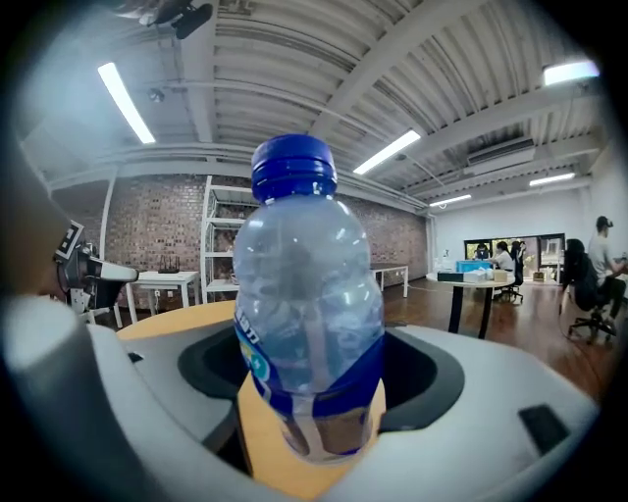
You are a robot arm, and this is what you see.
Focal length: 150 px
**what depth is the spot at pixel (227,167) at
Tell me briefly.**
2.22 m.

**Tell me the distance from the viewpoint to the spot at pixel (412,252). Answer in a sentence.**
That's 4.45 m.

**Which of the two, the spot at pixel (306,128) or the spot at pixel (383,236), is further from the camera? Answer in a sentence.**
It would be the spot at pixel (383,236).

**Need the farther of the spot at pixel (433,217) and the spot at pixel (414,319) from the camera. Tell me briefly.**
the spot at pixel (433,217)

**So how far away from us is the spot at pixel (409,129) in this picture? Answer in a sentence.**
I'd say 1.22 m.

